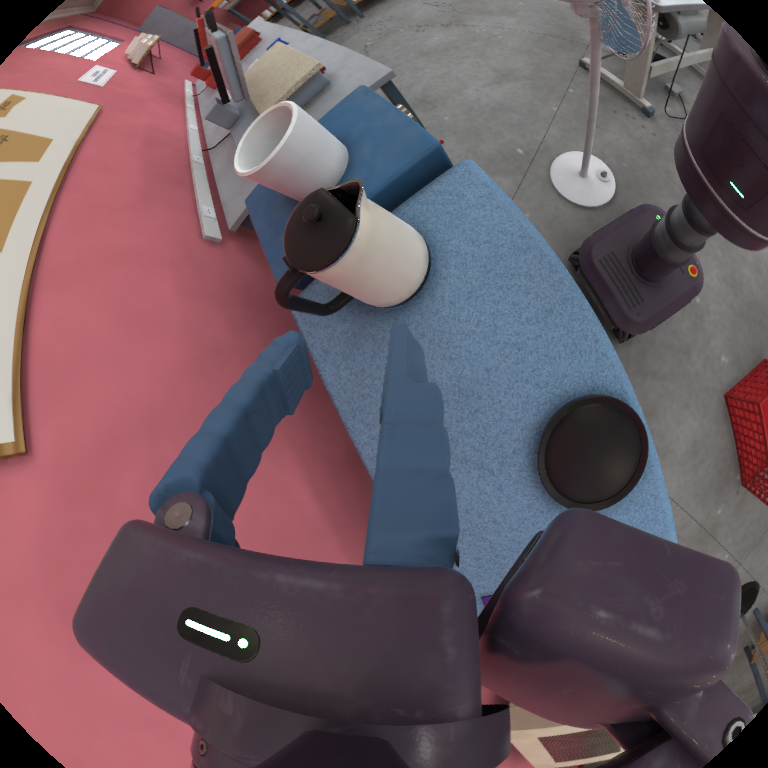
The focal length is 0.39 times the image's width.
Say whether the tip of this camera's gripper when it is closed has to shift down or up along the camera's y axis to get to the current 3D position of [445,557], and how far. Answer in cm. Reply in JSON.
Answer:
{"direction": "down", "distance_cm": 6.4}

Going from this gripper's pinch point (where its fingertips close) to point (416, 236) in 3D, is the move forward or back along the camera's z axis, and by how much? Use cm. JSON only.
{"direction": "forward", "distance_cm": 23.6}

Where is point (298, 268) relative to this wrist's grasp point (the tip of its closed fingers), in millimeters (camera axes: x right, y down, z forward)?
(-112, -122, 154)

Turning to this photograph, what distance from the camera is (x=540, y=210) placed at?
1079mm

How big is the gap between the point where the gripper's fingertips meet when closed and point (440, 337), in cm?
30.2

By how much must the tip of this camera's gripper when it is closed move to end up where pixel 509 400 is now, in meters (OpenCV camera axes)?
(0.186, 0.048, 0.240)

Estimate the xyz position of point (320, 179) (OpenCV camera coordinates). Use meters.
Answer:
(-0.120, -0.386, 0.468)

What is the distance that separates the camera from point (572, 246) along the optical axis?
103.7 cm

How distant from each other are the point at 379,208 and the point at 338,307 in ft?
0.649

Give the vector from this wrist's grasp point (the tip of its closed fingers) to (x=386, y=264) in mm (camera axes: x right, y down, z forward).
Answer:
(-2, -137, 187)

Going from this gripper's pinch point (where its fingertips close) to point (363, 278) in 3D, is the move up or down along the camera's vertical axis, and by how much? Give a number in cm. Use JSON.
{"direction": "up", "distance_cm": 11.7}

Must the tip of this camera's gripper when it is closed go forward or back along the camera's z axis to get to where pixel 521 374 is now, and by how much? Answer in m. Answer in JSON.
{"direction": "forward", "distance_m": 0.228}

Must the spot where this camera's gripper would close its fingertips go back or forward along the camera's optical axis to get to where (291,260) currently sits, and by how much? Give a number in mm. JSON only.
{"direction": "forward", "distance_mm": 158}

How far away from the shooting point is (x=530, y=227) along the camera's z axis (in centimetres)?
38.9

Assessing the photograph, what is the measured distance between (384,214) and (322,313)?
0.200 metres

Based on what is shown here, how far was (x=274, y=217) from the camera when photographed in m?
0.586

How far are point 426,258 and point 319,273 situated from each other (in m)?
0.191

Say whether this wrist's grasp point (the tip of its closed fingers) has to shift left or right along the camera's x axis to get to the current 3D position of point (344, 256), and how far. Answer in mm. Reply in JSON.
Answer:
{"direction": "left", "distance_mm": 51}

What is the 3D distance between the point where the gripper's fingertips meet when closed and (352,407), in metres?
0.389

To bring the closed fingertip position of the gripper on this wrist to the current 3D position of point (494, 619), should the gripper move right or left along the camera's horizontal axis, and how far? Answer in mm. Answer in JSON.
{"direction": "right", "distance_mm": 19}
